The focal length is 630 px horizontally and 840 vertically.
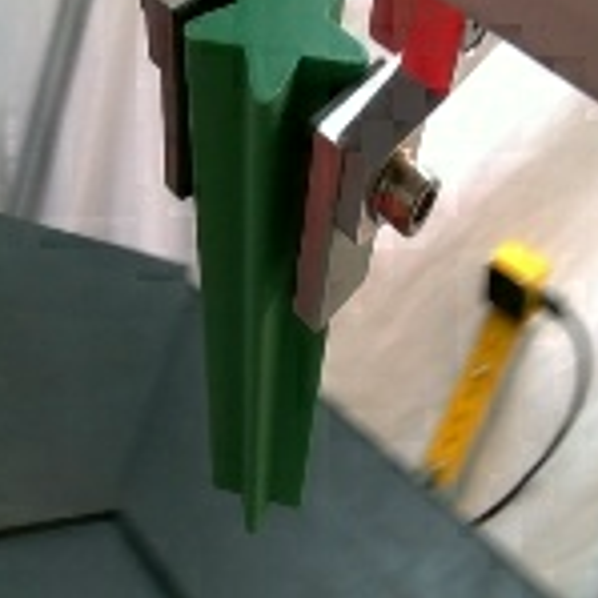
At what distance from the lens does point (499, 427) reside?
2.104 ft

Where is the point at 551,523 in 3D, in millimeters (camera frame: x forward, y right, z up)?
(605, 233, -157)

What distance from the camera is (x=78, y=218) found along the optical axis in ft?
3.27

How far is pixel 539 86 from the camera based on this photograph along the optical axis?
639mm

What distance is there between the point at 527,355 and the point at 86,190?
688mm

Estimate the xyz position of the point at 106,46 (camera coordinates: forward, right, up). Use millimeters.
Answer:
(985, -307, 302)

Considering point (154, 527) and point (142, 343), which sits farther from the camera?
point (142, 343)

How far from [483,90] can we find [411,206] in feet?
1.94

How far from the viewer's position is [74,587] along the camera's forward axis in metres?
0.48

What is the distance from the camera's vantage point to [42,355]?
1.747 ft

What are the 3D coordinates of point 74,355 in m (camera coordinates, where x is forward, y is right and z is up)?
(0.562, -0.208, -0.039)

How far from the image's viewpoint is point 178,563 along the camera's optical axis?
53.8 centimetres

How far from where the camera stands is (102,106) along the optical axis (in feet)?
3.22

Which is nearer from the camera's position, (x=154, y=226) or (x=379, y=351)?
(x=379, y=351)

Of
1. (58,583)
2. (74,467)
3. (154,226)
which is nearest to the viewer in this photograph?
(58,583)

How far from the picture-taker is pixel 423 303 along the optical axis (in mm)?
677

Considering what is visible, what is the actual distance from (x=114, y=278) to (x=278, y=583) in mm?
278

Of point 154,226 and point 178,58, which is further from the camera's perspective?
point 154,226

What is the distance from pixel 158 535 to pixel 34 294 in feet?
0.65

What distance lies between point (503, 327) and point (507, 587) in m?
0.18

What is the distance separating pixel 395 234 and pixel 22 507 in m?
0.42

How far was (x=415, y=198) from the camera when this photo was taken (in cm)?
11.5

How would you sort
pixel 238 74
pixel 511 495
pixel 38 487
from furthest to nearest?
pixel 511 495
pixel 38 487
pixel 238 74
